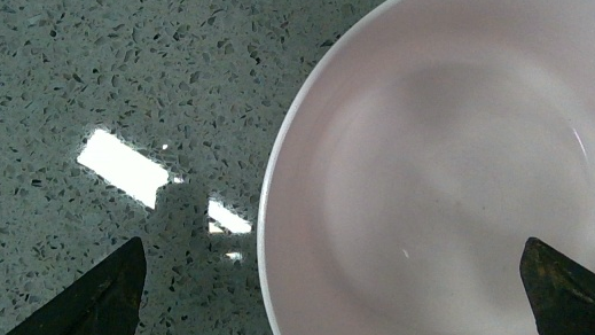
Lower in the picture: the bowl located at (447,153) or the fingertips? the fingertips
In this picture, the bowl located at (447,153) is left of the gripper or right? right
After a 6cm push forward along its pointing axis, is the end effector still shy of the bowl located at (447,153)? no
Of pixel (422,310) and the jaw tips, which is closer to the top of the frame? the jaw tips
